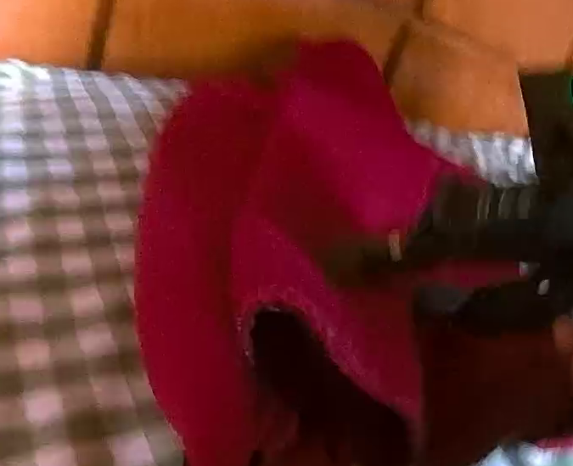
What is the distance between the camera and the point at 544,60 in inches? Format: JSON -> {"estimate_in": 27.5}
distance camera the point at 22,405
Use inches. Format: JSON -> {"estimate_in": 6.4}
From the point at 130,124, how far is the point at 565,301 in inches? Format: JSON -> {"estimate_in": 11.7}
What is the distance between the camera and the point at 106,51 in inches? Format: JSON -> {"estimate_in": 18.4}
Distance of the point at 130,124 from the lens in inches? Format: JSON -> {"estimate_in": 14.0}
